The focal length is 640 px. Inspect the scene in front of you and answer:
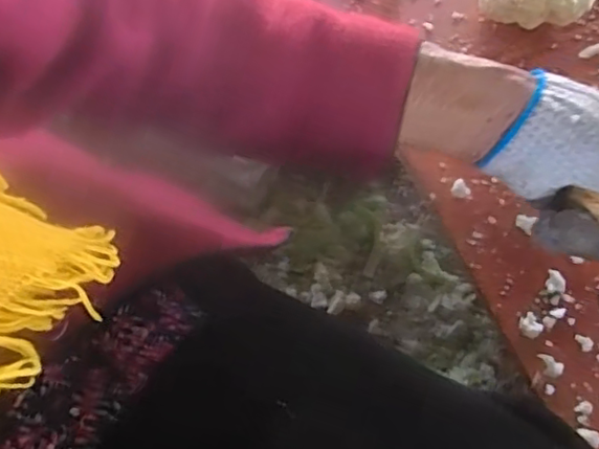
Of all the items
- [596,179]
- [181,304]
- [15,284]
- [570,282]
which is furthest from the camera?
[570,282]

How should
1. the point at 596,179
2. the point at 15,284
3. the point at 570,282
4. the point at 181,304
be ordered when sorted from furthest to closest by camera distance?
the point at 570,282 > the point at 181,304 > the point at 596,179 > the point at 15,284

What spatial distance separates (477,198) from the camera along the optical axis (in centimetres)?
42.4

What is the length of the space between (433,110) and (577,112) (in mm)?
70

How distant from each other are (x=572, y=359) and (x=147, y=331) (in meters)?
0.247

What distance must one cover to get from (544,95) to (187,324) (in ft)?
0.677

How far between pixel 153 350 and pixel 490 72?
21.6 centimetres

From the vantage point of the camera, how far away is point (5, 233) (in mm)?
183

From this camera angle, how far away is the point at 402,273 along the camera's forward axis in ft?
2.504

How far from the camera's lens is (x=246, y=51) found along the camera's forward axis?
324mm

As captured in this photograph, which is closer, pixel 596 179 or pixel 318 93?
pixel 596 179

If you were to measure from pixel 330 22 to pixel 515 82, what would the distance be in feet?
0.321

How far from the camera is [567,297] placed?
392 millimetres

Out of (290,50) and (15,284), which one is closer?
(15,284)

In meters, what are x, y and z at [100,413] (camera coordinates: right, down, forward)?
(-0.097, 0.093, 0.323)

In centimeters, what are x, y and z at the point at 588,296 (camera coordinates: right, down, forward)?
(18.1, 4.5, 39.5)

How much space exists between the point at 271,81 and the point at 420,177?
146mm

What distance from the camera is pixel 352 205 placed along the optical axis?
30.85 inches

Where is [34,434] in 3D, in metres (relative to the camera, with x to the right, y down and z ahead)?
(-0.125, 0.099, 0.312)

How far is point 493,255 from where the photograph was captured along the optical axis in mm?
405

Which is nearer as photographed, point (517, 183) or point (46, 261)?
point (46, 261)

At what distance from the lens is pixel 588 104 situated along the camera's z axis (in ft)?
0.966

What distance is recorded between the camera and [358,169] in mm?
368
